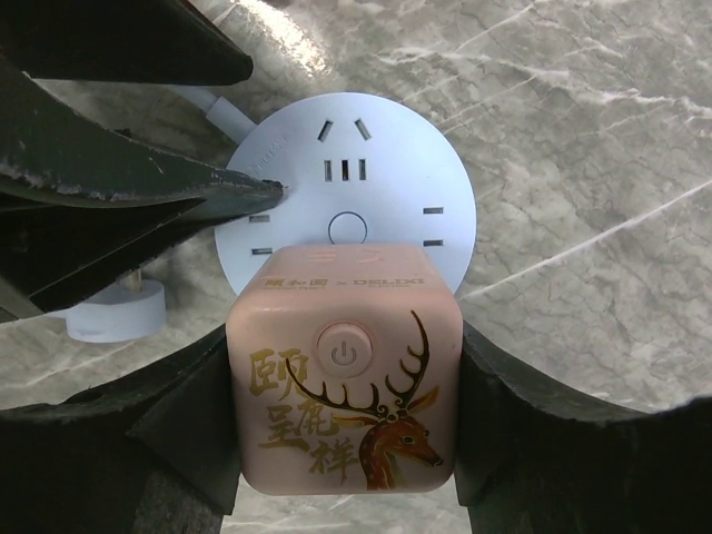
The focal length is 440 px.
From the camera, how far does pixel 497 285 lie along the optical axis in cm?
20.8

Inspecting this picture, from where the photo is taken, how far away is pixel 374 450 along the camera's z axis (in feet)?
0.354

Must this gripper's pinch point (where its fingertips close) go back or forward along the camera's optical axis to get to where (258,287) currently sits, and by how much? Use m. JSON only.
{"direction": "back", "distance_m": 0.043}

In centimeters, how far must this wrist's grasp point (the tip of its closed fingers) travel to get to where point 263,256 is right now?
4.4

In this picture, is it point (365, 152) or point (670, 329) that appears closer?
point (365, 152)

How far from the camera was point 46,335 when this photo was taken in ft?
0.653

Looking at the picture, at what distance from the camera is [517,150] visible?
0.632 feet

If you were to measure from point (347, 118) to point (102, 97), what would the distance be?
0.335 ft

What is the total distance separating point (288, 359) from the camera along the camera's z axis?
10.2 cm

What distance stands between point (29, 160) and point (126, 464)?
0.048 metres

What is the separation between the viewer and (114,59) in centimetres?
13.8

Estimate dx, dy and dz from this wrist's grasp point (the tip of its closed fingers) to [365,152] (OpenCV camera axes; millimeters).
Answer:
(6, -59, 12)

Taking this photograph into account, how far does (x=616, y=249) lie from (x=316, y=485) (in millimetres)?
177

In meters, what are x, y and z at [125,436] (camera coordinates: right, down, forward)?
(-0.037, 0.027, 0.068)

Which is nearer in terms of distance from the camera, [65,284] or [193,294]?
[65,284]

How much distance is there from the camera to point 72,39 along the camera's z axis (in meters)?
0.127

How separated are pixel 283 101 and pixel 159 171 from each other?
97mm

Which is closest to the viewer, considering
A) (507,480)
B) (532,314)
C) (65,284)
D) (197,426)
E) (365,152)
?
(507,480)

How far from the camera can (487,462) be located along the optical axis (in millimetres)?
85

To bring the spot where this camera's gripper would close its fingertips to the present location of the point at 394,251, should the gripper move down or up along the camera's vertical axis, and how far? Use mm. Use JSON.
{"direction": "up", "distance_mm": 22}

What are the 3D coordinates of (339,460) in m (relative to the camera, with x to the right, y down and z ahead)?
(-0.006, 0.049, 0.108)

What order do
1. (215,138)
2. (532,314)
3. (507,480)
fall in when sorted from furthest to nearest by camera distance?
(532,314)
(215,138)
(507,480)

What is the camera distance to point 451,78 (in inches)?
7.21

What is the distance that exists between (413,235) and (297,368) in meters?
0.082

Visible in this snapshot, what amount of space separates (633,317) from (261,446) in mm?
196

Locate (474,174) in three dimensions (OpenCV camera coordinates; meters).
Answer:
(0.049, -0.040, 0.194)

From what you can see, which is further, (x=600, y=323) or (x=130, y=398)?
(x=600, y=323)
